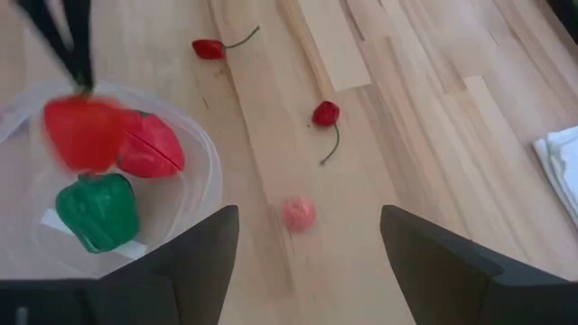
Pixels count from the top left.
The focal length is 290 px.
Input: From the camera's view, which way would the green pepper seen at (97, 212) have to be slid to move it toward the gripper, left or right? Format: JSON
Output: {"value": "right"}
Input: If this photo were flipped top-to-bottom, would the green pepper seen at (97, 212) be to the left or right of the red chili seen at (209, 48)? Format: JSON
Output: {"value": "left"}
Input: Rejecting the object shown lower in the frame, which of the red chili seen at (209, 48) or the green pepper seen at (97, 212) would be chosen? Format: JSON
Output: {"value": "the red chili"}
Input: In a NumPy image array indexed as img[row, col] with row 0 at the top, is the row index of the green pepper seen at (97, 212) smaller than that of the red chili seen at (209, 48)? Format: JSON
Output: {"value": "no"}
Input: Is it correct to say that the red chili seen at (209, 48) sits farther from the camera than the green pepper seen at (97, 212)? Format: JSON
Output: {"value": "yes"}
